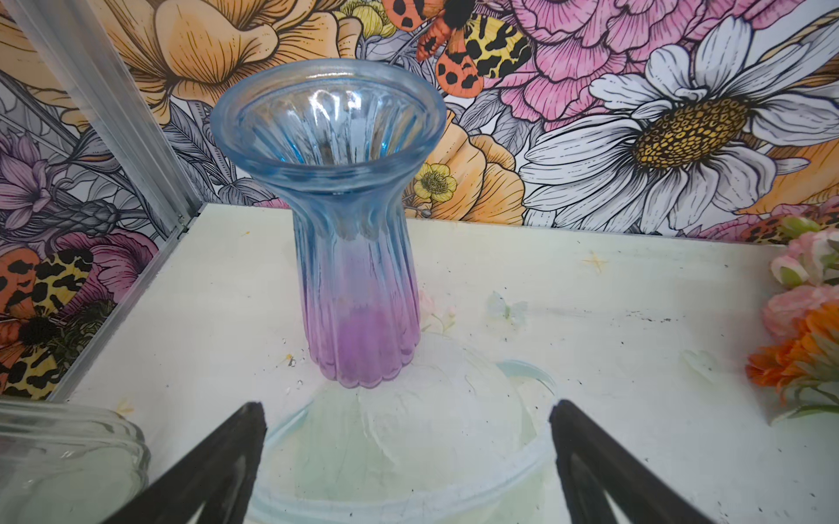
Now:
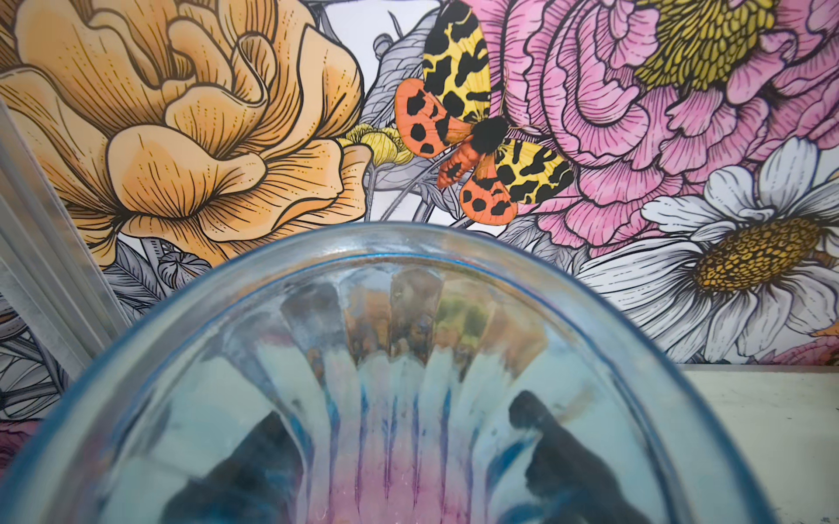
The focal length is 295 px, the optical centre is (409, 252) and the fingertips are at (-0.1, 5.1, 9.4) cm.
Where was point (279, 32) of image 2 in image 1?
out of view
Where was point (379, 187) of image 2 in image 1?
[369, 58]
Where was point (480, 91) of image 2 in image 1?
out of view
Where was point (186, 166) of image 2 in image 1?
[215, 35]
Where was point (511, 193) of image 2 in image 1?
[478, 67]
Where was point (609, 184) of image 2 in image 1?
[562, 60]
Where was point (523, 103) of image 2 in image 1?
out of view
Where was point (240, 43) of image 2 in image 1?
out of view
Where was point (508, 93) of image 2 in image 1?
out of view
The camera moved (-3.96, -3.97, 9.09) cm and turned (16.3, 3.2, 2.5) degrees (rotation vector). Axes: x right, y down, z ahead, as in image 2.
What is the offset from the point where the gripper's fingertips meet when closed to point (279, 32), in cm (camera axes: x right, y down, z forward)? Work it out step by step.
Same point in image 1: out of view, so can't triangulate
Depth by eye ≈ 19.1 cm
Right of the camera ≈ -8.4 cm
Down from the camera ≈ -13.3 cm
Offset = (right, down, depth) − fingertips = (-8.4, -13.3, 19.1) − (-0.1, 5.1, 9.4) = (-8.3, -18.4, 9.7) cm
If I closed now, would that point be between the fingertips? no
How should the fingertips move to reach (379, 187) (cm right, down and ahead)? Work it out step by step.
Same point in image 1: (369, 58)
Lens distortion: small
Corrected for the turn = (369, 58) rotated by (-16.3, -3.2, -2.5) degrees = (352, 162)
Shift in x = 352 − 379 = -27 px
Pixels from centre = 352 − 409 = -57 px
Depth = (focal length × move right − pixels from centre × move ahead) ÷ shift = (295 × (-3.96) − (-57) × 9.09) ÷ (-27) = (-1168.2 − (-518.13)) ÷ (-27) = -650.07 ÷ (-27) = 24.1 cm
Right of the camera ≈ -2.4 cm
Down from the camera ≈ -5.0 cm
Offset = (right, down, depth) − fingertips = (-2.4, -5.0, 24.1) − (-0.1, 5.1, 9.4) = (-2.3, -10.1, 14.7) cm
If I closed now, would that point be between the fingertips? no
